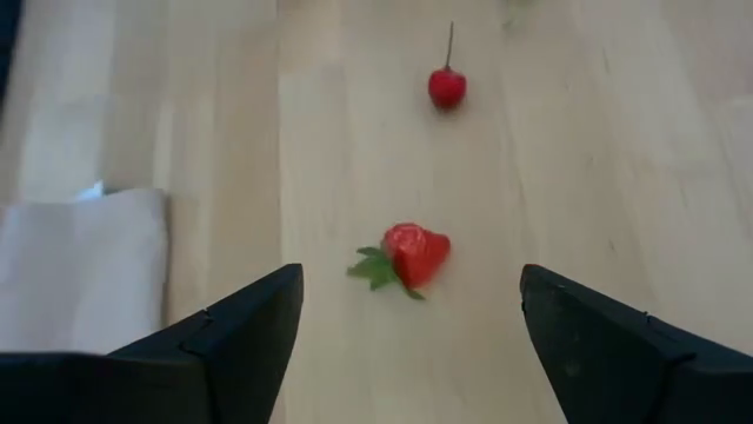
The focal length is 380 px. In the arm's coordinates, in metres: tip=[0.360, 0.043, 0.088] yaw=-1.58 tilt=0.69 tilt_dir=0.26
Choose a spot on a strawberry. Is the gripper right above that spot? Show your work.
Strawberry: pixel (406, 263)
Going straight down, the gripper lands at: (441, 307)
Gap right in the image ≈ -0.014 m
Gap up in the image ≈ 0.020 m
Image right, in the arm's axes = (cos(yaw), sin(yaw)) = (cos(-1.58), sin(-1.58)) = (-0.009, -1.000)
Image up, in the arm's axes = (-sin(yaw), cos(yaw)) = (1.000, -0.009)
Move = gap right · image right + gap up · image up = -0.014 · (-0.009, -1.000) + 0.020 · (1.000, -0.009) = (0.020, 0.014) m
Goal = tip + move = (0.360, 0.043) + (0.020, 0.014) = (0.380, 0.057) m
Distance to move = √(0.020² + 0.014²) = 0.024 m
Lined up (within 0.02 m)? 0.024 ≥ 0.02, so no
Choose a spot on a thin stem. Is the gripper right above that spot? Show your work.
Thin stem: pixel (451, 21)
Going straight down, the gripper lands at: (441, 307)
Gap right in the image ≈ 0.017 m
Gap up in the image ≈ 0.180 m
Image right, in the arm's axes = (cos(yaw), sin(yaw)) = (cos(-1.58), sin(-1.58)) = (-0.009, -1.000)
Image up, in the arm's axes = (-sin(yaw), cos(yaw)) = (1.000, -0.009)
Move = gap right · image right + gap up · image up = 0.017 · (-0.009, -1.000) + 0.180 · (1.000, -0.009) = (0.180, -0.019) m
Goal = tip + move = (0.360, 0.043) + (0.180, -0.019) = (0.540, 0.024) m
Distance to move = √(0.180² + (-0.019)²) = 0.181 m
Lined up (within 0.02 m)? 0.181 ≥ 0.02, so no
